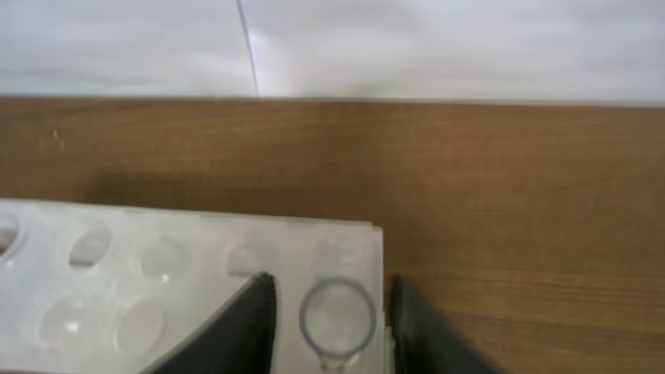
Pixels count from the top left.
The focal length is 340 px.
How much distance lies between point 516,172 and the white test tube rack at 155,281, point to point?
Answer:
About 239 millimeters.
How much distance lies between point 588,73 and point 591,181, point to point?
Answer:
About 80 millimeters.
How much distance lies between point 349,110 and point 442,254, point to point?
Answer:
About 130 millimeters.
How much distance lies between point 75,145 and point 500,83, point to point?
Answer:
About 323 millimeters.
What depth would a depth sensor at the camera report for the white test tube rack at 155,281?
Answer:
About 109 millimeters.
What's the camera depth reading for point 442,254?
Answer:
About 217 millimeters.
